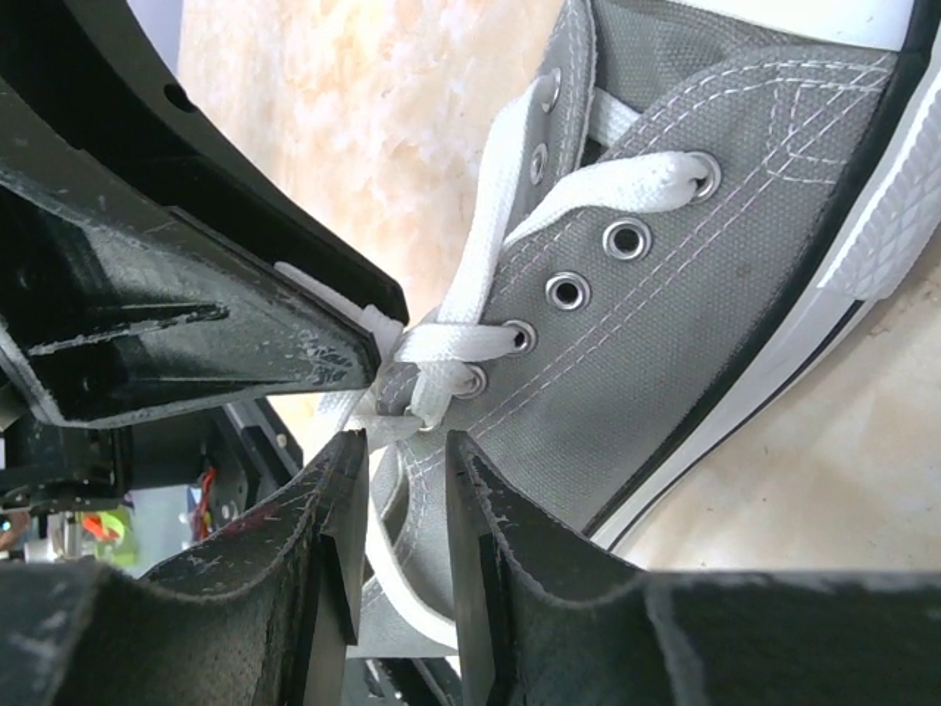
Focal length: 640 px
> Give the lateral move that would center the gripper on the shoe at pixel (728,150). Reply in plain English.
5.9 centimetres to the right, roughly.
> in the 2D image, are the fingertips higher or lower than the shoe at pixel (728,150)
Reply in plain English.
In the 2D image, the fingertips appear lower than the shoe at pixel (728,150).
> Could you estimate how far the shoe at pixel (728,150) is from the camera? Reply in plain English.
Depth: 11.2 centimetres.
